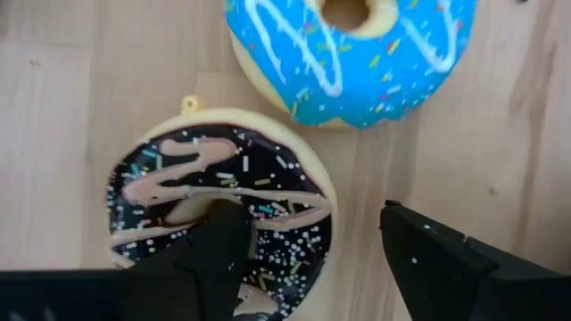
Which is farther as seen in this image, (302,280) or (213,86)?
(213,86)

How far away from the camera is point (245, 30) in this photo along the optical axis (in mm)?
90

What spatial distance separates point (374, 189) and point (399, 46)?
0.054 metres

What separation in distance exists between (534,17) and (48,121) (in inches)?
7.88

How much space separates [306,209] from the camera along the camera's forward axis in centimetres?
9.1

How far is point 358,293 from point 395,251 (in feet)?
0.135

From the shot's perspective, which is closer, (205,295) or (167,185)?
(205,295)

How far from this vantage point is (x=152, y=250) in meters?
0.095

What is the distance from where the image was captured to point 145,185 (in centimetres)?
9.3

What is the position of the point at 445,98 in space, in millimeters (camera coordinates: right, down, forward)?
(62, -25, 112)

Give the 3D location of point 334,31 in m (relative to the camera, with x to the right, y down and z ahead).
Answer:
(0.015, -0.040, 0.089)

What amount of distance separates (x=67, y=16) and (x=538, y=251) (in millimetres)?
215

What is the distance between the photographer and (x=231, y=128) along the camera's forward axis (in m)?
0.091

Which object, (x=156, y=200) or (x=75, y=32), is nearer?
(x=156, y=200)

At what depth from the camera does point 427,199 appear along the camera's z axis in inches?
4.53

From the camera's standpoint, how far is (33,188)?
0.413ft

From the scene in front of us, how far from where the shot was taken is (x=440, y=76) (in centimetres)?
8.9

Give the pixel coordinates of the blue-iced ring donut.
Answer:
(351,53)
